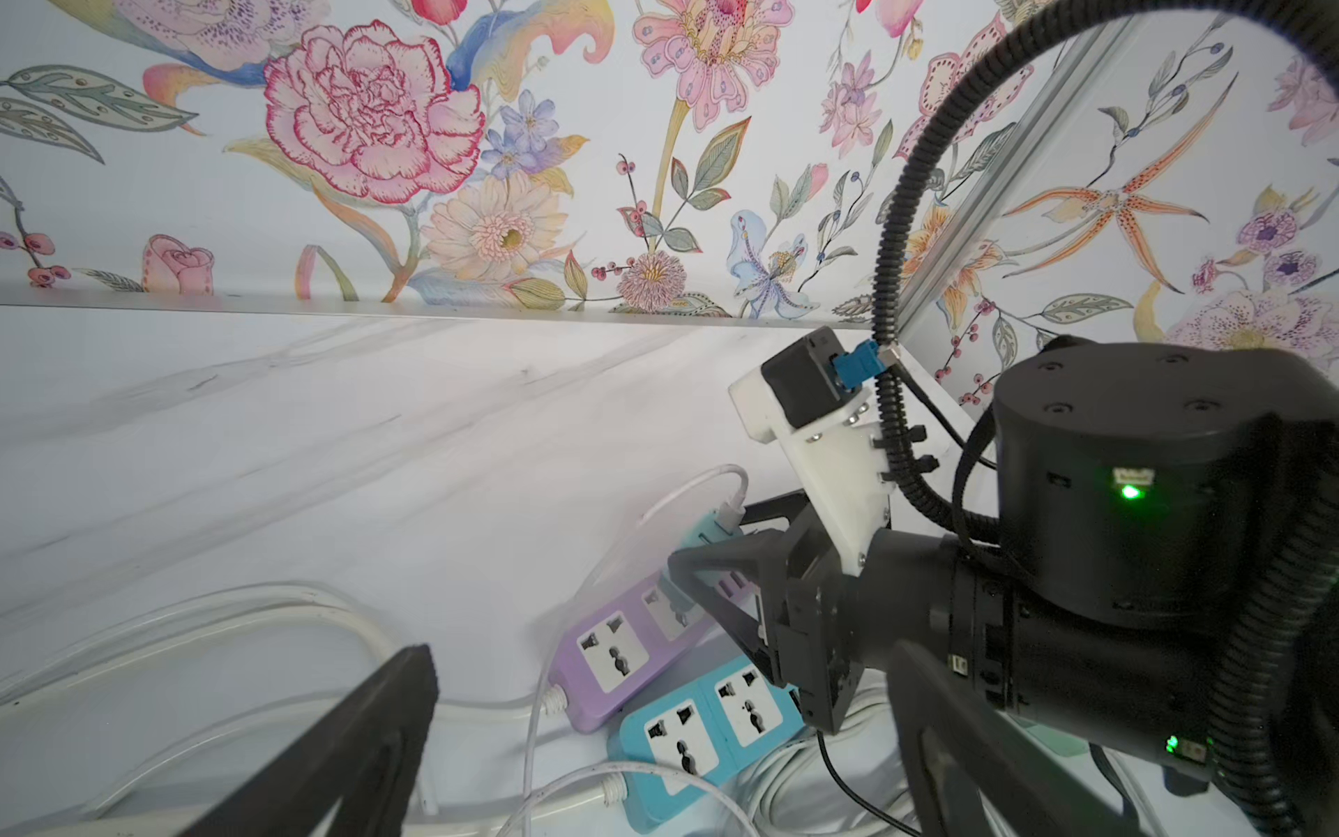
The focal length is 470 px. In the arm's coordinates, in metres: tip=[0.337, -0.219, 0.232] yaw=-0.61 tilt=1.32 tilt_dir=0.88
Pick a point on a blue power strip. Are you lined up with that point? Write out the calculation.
Blue power strip: pixel (727, 719)
Going straight down, the gripper lands: below the image
Gap right in the image: about 0.094 m
Gap up in the image: about 0.050 m
Image right, in the arm's axes = (cos(yaw), sin(yaw)) = (cos(-0.61), sin(-0.61)) = (0.820, -0.573)
Image up, in the arm's axes = (-sin(yaw), cos(yaw)) = (0.573, 0.820)
Move = gap right * image right + gap up * image up = 0.094 * (0.820, -0.573) + 0.050 * (0.573, 0.820) = (0.106, -0.013) m
New position = tip + move = (0.337, -0.219) + (0.106, -0.013) = (0.443, -0.232) m
Distance to move = sqrt(0.106^2 + (-0.013)^2) = 0.107 m
Lined up (within 0.02 m)? 0.107 >= 0.02, so no
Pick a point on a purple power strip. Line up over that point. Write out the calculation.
Purple power strip: pixel (625, 643)
Going straight down, the gripper lands: below the image
Gap right in the image: about 0.034 m
Gap up in the image: about 0.085 m
Image right, in the arm's axes = (cos(yaw), sin(yaw)) = (cos(-0.61), sin(-0.61)) = (0.820, -0.573)
Image up, in the arm's axes = (-sin(yaw), cos(yaw)) = (0.573, 0.820)
Move = gap right * image right + gap up * image up = 0.034 * (0.820, -0.573) + 0.085 * (0.573, 0.820) = (0.077, 0.050) m
New position = tip + move = (0.337, -0.219) + (0.077, 0.050) = (0.414, -0.169) m
Distance to move = sqrt(0.077^2 + 0.050^2) = 0.092 m
Lined up before the move (within 0.02 m)? 0.092 >= 0.02, so no
